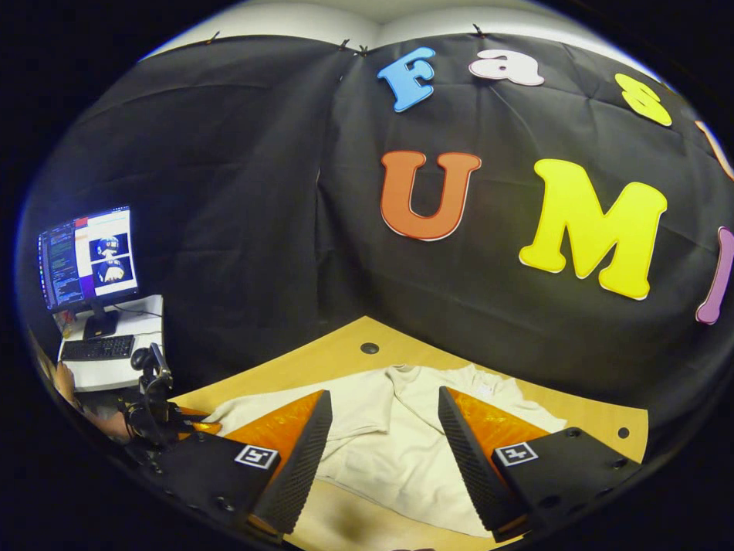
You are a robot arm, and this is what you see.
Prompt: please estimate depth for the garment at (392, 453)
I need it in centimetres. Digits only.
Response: 33.7

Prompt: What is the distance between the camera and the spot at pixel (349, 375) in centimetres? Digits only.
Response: 58.2

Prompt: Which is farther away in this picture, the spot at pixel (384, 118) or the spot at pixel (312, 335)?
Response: spot at pixel (312, 335)

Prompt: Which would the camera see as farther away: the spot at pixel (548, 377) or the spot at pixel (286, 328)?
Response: spot at pixel (286, 328)

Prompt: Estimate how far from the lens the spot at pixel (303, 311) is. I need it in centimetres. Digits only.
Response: 103.1

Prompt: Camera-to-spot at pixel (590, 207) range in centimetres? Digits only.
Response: 37.0

